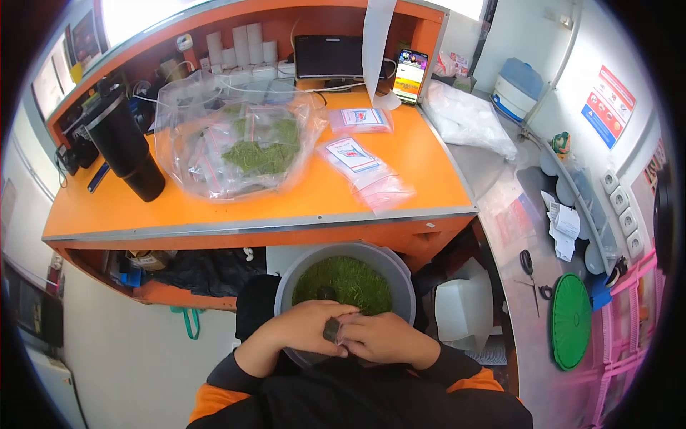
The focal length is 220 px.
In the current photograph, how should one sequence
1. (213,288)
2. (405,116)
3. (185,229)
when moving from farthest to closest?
(213,288) → (405,116) → (185,229)

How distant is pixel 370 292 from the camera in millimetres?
475

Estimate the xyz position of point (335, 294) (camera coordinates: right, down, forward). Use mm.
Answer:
(-2, 180, 498)

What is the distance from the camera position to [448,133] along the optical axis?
483 mm

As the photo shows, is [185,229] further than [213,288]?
No

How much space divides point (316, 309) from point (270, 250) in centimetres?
76.5

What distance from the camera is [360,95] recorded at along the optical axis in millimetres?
537

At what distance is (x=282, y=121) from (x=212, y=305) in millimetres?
919

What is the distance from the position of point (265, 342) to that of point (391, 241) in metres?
0.283

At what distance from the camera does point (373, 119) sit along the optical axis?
17.13 inches

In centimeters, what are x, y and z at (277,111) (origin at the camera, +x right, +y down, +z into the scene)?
(-11.6, -21.1, 38.8)

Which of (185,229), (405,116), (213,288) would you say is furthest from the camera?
(213,288)

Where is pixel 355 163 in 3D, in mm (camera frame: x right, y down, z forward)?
(33, -91, 356)

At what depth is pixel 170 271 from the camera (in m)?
0.900

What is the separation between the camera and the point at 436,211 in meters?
0.352

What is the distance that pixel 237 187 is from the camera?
0.928ft

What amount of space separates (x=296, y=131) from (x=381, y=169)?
0.536 feet

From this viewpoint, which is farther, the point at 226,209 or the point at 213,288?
the point at 213,288

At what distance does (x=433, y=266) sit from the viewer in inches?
42.22

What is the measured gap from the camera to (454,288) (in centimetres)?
59.0

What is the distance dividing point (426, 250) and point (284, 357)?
0.395 m

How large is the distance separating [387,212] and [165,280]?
1.167 metres

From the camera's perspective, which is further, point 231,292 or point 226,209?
point 231,292
